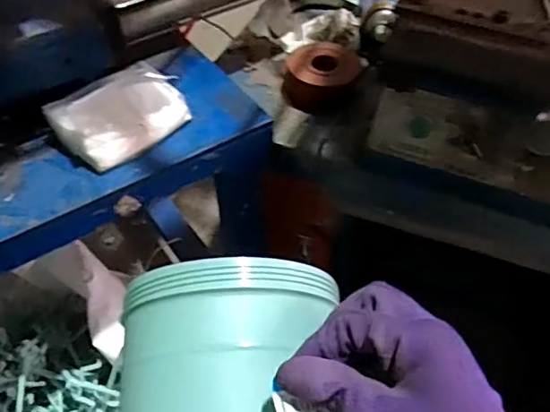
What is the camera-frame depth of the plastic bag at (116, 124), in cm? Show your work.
Edges: (56, 135), (177, 77)
Physical span parallel to the image plane ≈ 13.8 cm
Apparent span = √((177 - 56)² + (135 - 77)²) = 134 px
Focal length ≈ 540 px
Depth = focal length · physical span / apparent span = 540 · 13.8 / 134 = 55.6 cm
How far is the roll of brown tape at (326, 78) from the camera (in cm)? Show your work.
Edges: (283, 78), (359, 78)
Physical span parallel to the image plane ≈ 10.0 cm
Apparent span = 359 - 283 = 76 px
Depth = focal length · physical span / apparent span = 540 · 10.0 / 76 = 71.1 cm
